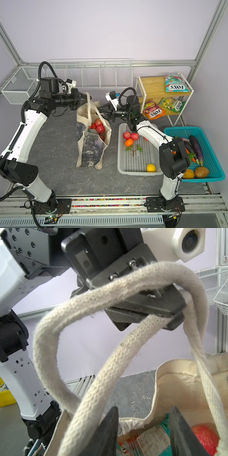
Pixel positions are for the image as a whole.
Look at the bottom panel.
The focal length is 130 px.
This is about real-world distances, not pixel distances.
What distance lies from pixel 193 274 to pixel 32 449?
0.635 m

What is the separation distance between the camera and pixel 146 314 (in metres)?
0.103

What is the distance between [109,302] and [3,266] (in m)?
0.243

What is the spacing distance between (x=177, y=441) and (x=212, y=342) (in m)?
0.736

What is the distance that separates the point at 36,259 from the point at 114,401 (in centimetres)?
52.5

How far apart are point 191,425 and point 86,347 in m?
0.577

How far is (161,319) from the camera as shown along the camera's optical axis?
0.089m

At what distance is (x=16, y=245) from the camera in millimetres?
207

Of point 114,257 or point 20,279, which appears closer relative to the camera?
point 114,257

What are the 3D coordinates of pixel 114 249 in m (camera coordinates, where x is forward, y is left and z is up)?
(0.124, -0.001, 0.081)

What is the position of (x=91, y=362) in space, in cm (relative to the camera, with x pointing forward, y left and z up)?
(76.6, 11.3, -10.3)

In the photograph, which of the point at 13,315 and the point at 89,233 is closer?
the point at 89,233

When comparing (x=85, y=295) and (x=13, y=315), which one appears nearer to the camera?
(x=85, y=295)

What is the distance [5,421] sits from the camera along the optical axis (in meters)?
0.731

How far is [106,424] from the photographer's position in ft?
0.253

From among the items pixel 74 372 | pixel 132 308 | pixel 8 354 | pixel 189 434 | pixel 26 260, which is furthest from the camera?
pixel 74 372

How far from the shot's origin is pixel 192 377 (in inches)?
9.93

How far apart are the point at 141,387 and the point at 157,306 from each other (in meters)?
0.556

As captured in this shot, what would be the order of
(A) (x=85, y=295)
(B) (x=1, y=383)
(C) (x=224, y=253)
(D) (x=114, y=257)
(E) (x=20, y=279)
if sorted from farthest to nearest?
(B) (x=1, y=383), (C) (x=224, y=253), (E) (x=20, y=279), (D) (x=114, y=257), (A) (x=85, y=295)

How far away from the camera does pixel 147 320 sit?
9.1 cm

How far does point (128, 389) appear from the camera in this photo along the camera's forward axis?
617 mm

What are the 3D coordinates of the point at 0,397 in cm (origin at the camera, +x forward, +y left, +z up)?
(81.5, 55.3, -26.1)

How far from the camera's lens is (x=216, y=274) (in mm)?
470
